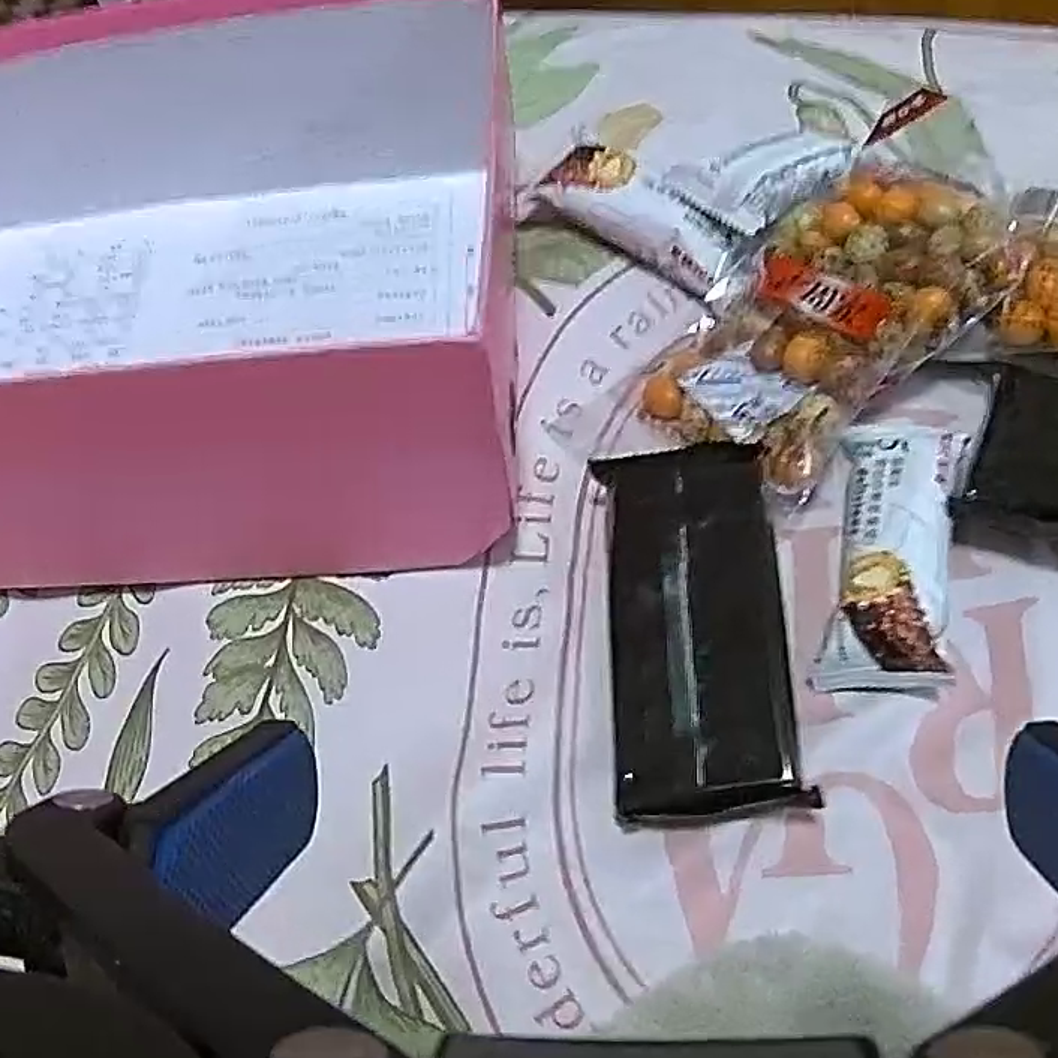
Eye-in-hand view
Question: Someone told to hand over the right one of the white snack bar and the long black packet near [705, 642], as seen in this photo, gives the white snack bar. Was that wrong?
Answer: no

Question: With left and right reversed by mistake, which of the white snack bar or the smaller black packet near [1046, 451] would be picked as 'the one on the right'?
Answer: the white snack bar

Question: In a vertically flipped version of this photo, is the long black packet near [705, 642] on the left or right?
Answer: right

